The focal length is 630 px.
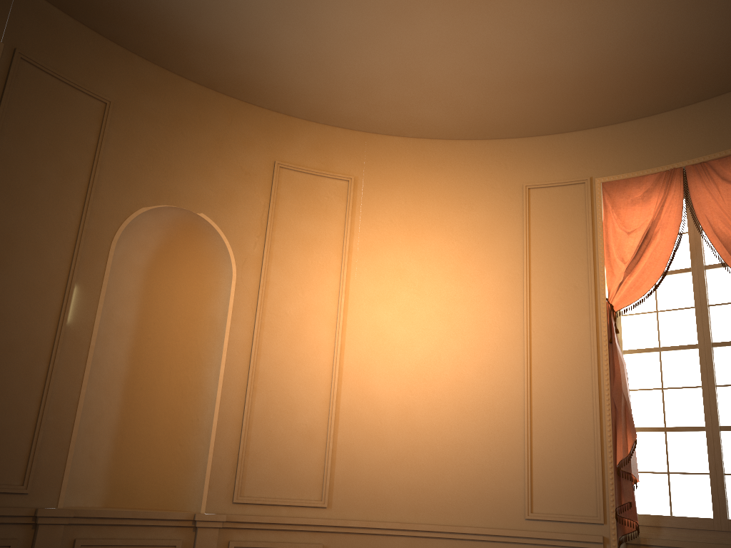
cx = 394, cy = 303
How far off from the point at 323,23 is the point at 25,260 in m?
2.58

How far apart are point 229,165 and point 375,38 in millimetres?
1594

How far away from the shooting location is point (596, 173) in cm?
543

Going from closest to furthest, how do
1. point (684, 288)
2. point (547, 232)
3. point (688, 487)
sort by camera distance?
point (688, 487)
point (684, 288)
point (547, 232)

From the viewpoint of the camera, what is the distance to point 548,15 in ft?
14.1

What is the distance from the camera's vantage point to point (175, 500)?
4.74 metres

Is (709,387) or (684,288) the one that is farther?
(684,288)

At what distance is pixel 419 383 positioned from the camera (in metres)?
5.20

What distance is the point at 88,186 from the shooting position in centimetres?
449

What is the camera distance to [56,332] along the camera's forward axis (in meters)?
4.18

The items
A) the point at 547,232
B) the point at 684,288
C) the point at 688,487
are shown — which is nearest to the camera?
the point at 688,487

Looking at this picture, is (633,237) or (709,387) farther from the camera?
(633,237)

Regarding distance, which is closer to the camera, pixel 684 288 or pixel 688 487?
pixel 688 487

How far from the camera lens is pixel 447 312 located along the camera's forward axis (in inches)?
211

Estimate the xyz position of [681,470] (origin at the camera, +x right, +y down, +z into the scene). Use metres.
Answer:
(2.11, 1.23, 4.66)

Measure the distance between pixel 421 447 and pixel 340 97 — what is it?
2.97 meters

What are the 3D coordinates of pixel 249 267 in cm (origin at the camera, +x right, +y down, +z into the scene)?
(-118, -29, 513)

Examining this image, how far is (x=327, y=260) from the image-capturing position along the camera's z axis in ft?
17.7

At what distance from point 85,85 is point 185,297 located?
1.74m

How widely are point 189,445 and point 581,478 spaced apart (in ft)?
9.78

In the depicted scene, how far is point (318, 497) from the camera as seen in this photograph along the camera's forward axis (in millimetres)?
4844

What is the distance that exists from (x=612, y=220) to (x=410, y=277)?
1.75 metres

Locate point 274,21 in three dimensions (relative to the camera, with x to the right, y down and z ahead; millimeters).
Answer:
(-856, -2010, 4507)
